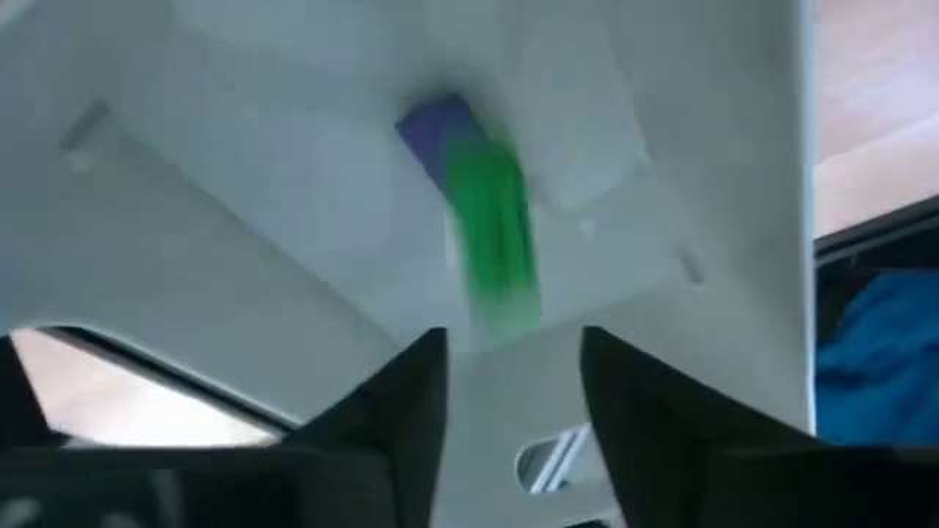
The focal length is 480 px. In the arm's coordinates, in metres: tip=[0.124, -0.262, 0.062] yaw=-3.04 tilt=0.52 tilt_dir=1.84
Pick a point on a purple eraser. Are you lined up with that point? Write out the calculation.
Purple eraser: pixel (442, 119)
Where the gripper would land: (488, 183)
Gap right in the picture: about -0.013 m
Gap up in the picture: about 0.018 m
Picture right, in the arm's axes = (cos(yaw), sin(yaw)) = (cos(-3.04), sin(-3.04)) = (-0.995, -0.101)
Picture up, in the arm's axes = (-sin(yaw), cos(yaw)) = (0.101, -0.995)
Move = gap right * picture right + gap up * picture up = -0.013 * (-0.995, -0.101) + 0.018 * (0.101, -0.995) = (0.015, -0.017) m
Goal = tip + move = (0.124, -0.262) + (0.015, -0.017) = (0.139, -0.279) m
Distance to move = sqrt(0.015^2 + (-0.017)^2) = 0.023 m
Lined up (within 0.02 m)? 0.023 >= 0.02, so no
